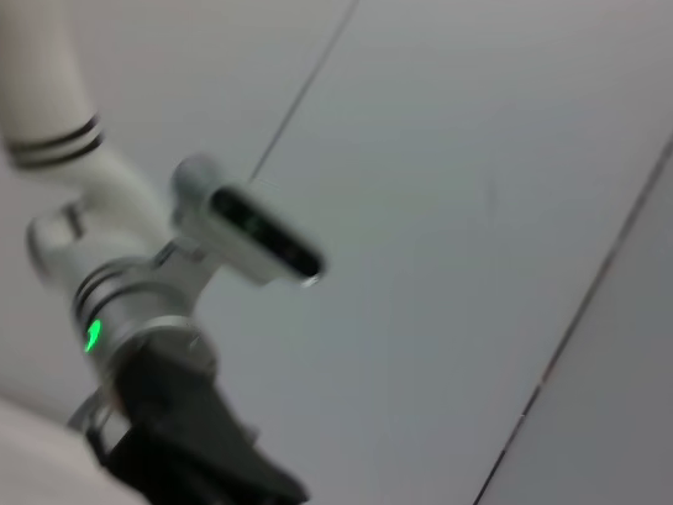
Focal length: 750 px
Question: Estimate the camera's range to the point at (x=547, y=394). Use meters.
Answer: 0.939

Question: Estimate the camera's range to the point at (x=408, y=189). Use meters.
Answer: 0.863

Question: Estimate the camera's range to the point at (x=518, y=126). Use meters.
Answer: 0.882

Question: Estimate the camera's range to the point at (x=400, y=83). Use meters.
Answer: 0.836

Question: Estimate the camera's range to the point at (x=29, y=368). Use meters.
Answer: 0.815

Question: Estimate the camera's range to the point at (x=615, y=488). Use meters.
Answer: 0.771

